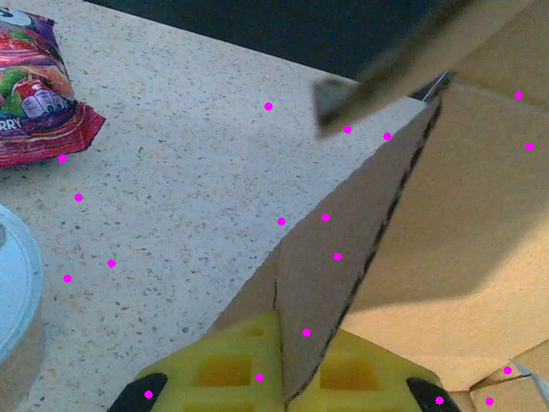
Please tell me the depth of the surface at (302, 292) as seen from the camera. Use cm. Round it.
7cm
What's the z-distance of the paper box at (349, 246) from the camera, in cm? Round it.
6cm
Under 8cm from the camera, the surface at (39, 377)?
No
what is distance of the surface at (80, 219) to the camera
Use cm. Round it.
21cm
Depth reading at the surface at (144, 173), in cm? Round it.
25cm
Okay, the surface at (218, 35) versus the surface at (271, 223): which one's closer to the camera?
The surface at (271, 223)
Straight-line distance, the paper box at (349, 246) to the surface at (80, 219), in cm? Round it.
19cm
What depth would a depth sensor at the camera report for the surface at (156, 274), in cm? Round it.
21cm
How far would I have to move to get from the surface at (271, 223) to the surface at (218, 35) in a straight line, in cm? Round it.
24cm
